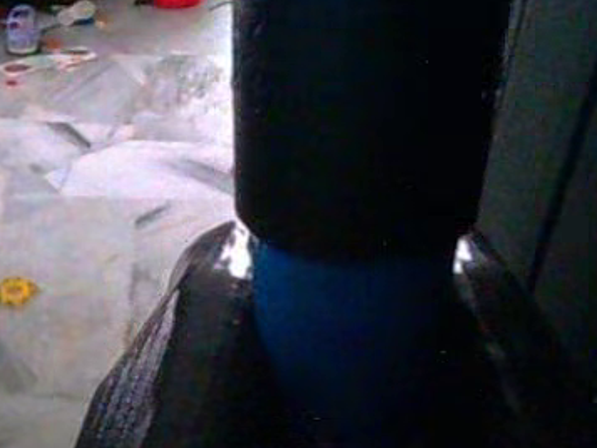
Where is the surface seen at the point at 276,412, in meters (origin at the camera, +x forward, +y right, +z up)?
(0.064, -0.002, -0.018)

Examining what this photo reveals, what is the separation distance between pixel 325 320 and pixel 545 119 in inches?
19.50

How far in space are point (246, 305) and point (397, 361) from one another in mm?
15

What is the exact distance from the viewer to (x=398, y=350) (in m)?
0.07

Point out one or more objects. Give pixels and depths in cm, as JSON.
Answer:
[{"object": "blue handle", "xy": [352, 333], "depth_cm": 6.3}]

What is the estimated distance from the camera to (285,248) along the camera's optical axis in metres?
0.06

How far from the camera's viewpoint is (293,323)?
0.06 metres

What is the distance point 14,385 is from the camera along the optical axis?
1.11m

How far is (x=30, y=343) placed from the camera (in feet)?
3.92

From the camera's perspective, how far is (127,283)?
1.34m

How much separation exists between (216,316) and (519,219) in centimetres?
54.2

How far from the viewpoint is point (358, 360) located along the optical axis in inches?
2.55

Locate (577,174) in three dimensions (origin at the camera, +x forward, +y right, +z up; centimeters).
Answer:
(52.5, 21.1, 3.7)

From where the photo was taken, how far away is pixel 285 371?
0.07 m

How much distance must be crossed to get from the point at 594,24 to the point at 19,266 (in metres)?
1.20
